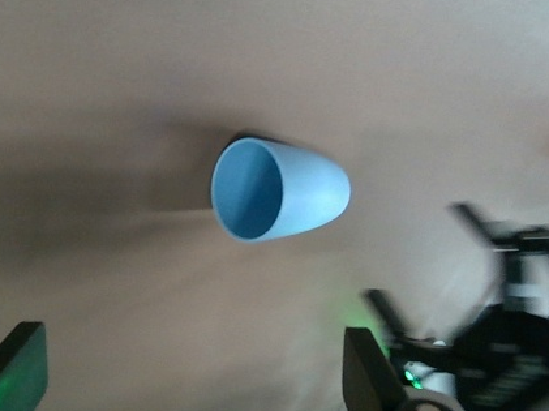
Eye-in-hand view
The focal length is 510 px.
end-effector offset to the small light-blue tapered plastic cup seen at <253, 189>: right: 3.1 centimetres, then up: 1.9 centimetres, then forward: 24.7 centimetres
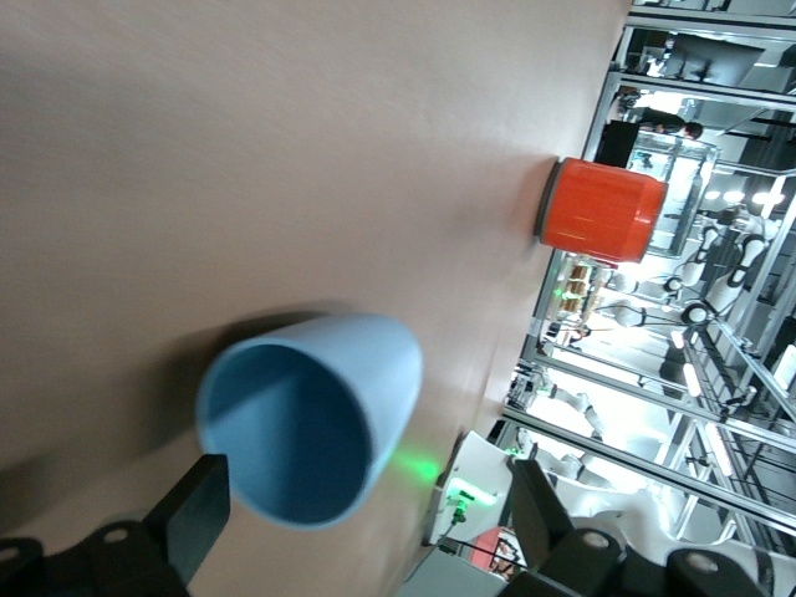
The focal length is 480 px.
end-effector offset to the small light-blue tapered plastic cup seen at <305, 404>: left: 3.9 centimetres, then up: 0.4 centimetres, then forward: 8.1 centimetres
